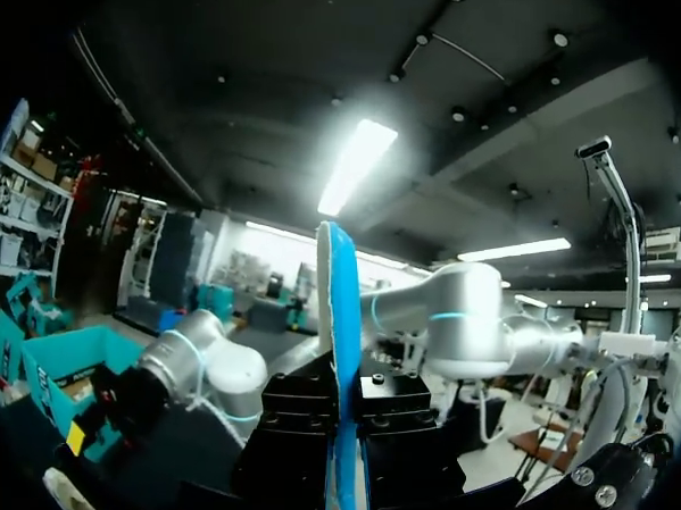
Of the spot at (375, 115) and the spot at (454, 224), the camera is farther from the spot at (454, 224).
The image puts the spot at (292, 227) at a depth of 5.28 m.
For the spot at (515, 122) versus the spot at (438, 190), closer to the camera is the spot at (515, 122).
